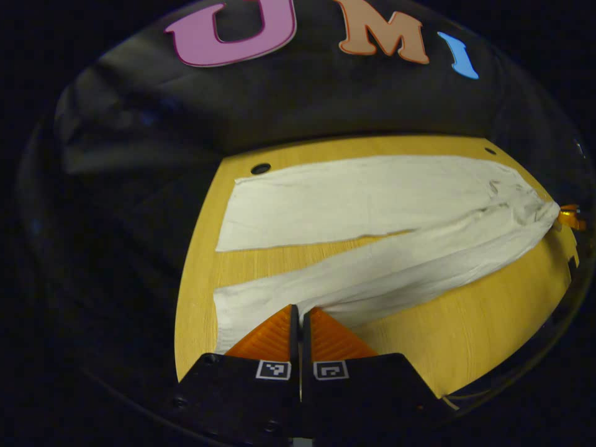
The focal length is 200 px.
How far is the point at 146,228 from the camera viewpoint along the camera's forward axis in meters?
0.575

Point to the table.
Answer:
[464,335]

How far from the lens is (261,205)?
0.410 metres

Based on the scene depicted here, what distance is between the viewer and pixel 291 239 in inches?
13.26

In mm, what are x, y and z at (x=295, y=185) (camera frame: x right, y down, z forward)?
(-5, -96, 433)

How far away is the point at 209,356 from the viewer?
67mm

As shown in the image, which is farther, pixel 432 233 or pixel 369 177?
pixel 369 177

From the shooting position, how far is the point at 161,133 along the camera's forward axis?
434mm

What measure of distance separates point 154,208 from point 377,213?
2.245ft

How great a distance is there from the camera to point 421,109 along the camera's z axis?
460 mm

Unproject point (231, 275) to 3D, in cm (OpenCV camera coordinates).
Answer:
(-10.9, 9.7, 30.3)

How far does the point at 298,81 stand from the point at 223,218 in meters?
0.438

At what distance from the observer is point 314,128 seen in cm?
53.9

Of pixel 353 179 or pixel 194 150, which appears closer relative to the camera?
pixel 353 179

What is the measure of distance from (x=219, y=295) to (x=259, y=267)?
0.084m

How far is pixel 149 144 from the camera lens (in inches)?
17.15

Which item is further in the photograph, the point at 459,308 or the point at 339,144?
the point at 339,144

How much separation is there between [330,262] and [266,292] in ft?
0.343
